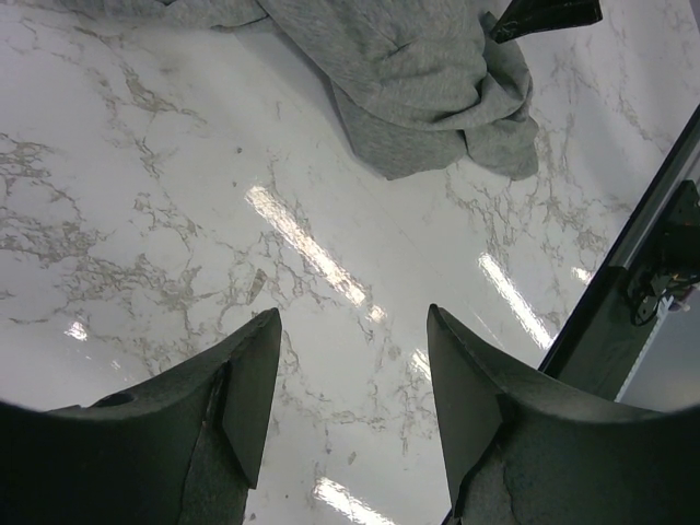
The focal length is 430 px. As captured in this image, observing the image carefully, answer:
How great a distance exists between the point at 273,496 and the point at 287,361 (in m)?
0.104

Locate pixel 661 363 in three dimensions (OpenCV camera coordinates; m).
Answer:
(0.428, 0.140, 0.595)

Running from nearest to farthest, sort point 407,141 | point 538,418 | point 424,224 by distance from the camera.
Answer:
point 538,418 < point 407,141 < point 424,224

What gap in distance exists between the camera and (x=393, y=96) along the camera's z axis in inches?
11.16

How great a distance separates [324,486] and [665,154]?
1.879ft

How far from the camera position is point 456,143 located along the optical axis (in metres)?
0.338

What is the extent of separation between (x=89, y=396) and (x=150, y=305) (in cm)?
6.4

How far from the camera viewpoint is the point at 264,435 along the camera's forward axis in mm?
121

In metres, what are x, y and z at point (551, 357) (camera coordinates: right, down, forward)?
(0.217, 0.103, 0.474)

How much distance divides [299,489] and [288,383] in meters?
0.089

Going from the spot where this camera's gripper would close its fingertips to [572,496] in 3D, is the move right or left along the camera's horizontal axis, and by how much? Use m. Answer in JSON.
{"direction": "right", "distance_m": 0.030}

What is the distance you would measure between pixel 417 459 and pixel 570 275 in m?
0.261

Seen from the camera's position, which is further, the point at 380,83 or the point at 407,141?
the point at 407,141

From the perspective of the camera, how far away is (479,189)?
0.395 m

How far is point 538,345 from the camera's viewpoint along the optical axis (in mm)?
459

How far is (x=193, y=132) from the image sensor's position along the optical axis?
0.889 ft

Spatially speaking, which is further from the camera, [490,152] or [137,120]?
[490,152]

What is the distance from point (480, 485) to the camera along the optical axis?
0.282ft

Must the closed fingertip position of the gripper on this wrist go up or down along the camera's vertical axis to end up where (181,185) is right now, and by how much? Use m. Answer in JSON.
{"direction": "up", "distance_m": 0.069}

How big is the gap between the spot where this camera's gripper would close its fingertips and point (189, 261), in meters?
0.168

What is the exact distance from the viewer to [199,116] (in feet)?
0.892

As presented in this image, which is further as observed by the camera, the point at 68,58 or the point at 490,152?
the point at 490,152

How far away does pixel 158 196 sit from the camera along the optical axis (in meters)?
0.264

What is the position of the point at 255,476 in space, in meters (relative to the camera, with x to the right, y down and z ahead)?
(-0.027, 0.056, 0.112)

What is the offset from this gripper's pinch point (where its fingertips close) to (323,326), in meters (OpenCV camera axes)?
(-0.024, 0.029, 0.180)

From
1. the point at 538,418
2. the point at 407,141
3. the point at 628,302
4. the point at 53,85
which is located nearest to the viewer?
the point at 538,418

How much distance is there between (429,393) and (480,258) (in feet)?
0.437
